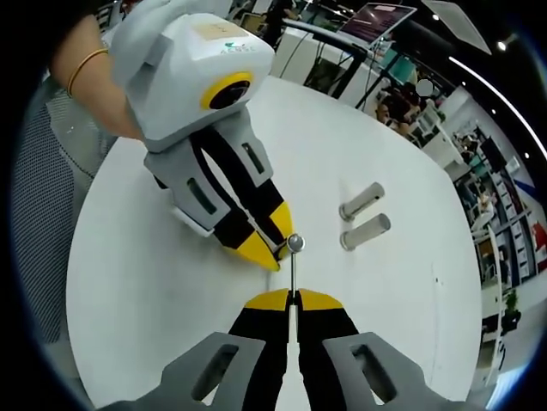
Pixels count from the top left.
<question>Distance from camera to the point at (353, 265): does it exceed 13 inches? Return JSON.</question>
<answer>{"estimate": false}</answer>
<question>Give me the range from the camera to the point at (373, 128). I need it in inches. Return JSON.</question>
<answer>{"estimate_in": 16.4}</answer>
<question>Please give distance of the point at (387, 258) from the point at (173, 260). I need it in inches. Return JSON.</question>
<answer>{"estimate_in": 10.6}</answer>
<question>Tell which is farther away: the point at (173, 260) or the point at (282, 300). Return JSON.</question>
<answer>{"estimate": "point at (173, 260)"}</answer>
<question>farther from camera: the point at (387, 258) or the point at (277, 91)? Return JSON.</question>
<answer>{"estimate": "point at (277, 91)"}</answer>
